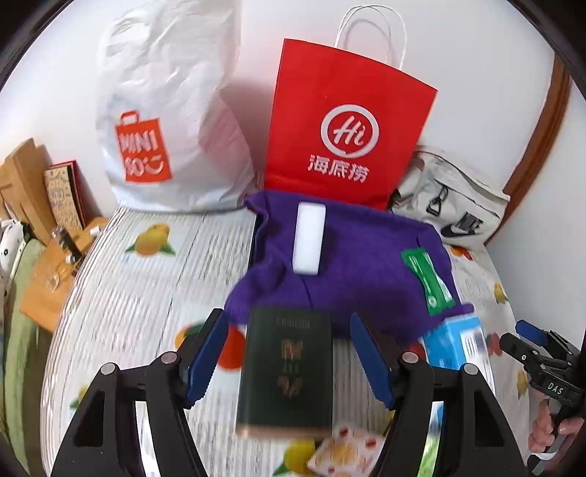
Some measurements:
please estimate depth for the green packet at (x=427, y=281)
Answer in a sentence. It's 32.6 centimetres away.
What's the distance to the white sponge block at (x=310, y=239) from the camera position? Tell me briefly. 25.9 centimetres.
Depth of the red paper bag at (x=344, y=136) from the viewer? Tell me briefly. About 28.7 centimetres.
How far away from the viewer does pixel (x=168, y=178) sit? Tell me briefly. 24.9 centimetres, roughly.
